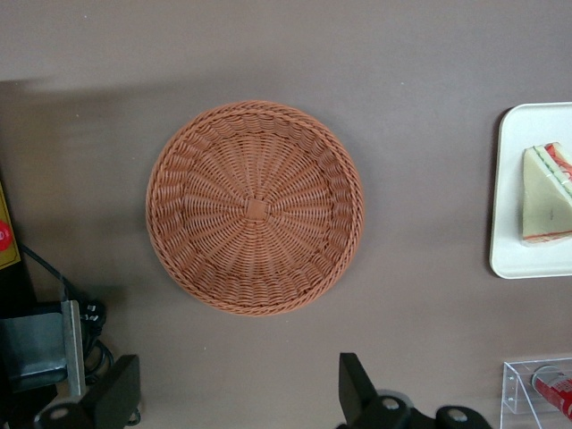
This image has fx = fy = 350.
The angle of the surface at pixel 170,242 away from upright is 30°.
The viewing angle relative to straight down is 10°.
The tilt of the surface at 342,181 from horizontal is 64°.
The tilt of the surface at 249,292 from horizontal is 56°.
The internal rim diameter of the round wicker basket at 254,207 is 10.8 inches.
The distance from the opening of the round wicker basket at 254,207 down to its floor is 1.8 inches.
